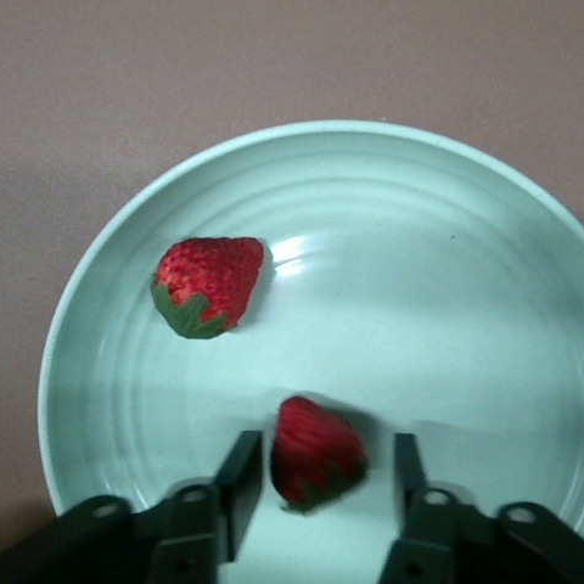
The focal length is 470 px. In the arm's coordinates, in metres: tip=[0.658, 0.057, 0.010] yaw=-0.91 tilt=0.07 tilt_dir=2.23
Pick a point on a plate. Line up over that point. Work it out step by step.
Plate: pixel (548, 304)
Spot straight below the gripper: (327, 475)
Gap right in the image ≈ 0.073 m
Gap up in the image ≈ 0.060 m
Image right, in the arm's axes = (cos(yaw), sin(yaw)) = (cos(-0.91), sin(-0.91)) = (0.614, -0.790)
Image up, in the arm's axes = (-sin(yaw), cos(yaw)) = (0.790, 0.614)
Move = gap right × image right + gap up × image up = 0.073 × (0.614, -0.790) + 0.060 × (0.790, 0.614) = (0.092, -0.021) m
Target = tip + move = (0.658, 0.057) + (0.092, -0.021) = (0.750, 0.036) m
Length of the move = √(0.092² + (-0.021)²) = 0.094 m
Lined up before moving (within 0.02 m)? 0.094 ≥ 0.02, so no
